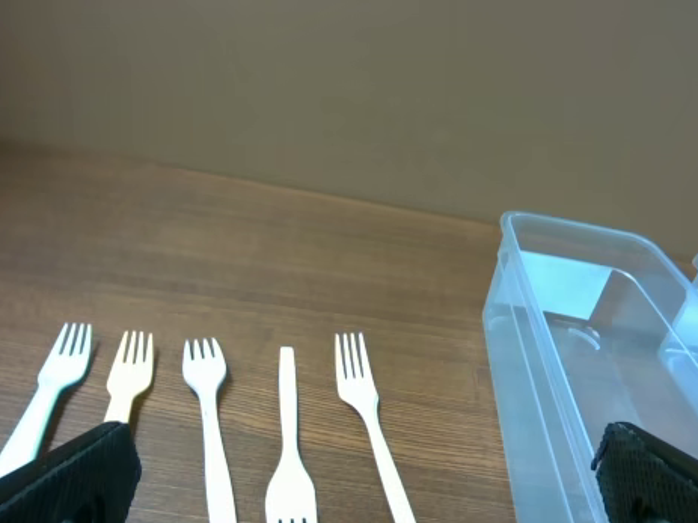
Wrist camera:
If we only count the gripper's forward direction, how far is the white plastic fork located at column 67, row 360 from the fingertips in meters? Number only.
0.190
lateral delta fingertips to the white plastic fork located at column 67, row 360
In meters, please.
left: 0.200
